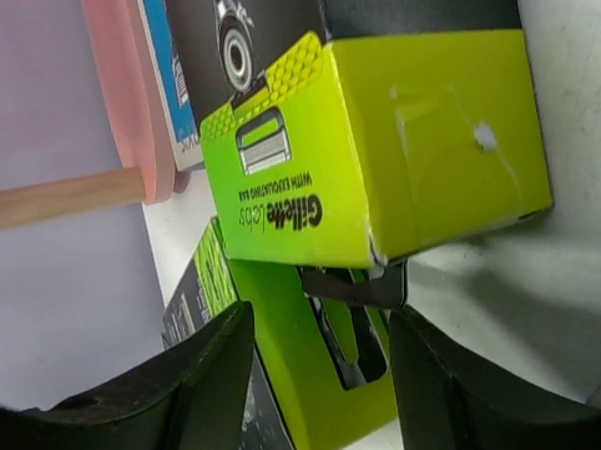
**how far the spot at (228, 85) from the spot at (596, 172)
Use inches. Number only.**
4.0

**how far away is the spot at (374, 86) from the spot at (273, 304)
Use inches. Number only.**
4.1

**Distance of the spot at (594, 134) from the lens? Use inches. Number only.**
4.2

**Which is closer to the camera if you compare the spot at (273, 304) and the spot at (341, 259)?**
spot at (341, 259)

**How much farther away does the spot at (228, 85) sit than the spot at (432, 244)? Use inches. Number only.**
1.7

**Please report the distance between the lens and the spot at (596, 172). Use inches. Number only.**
4.2

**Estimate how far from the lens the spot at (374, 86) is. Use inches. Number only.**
3.9

